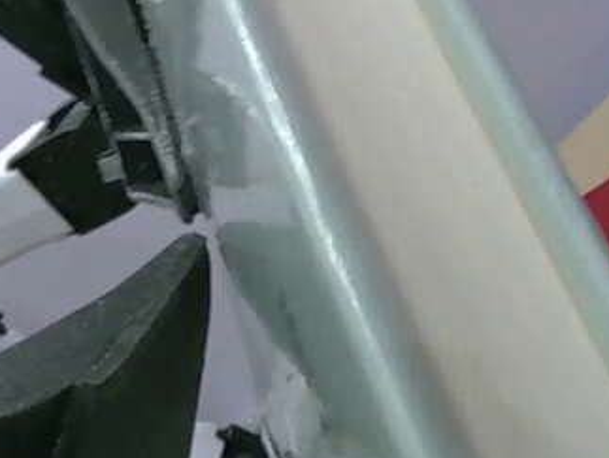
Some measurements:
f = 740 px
**Question:** what is distance of the surface at (374, 12) to the camera
**Answer:** Approx. 6.6 cm

**Question:** what is distance of the surface at (319, 49) to the camera
**Answer:** Approx. 6.8 cm

**Question:** what is distance of the surface at (68, 179) to the camera
**Answer:** Approx. 38.9 cm

**Question:** what is distance of the surface at (400, 121) to the camera
**Answer:** Approx. 6.4 cm

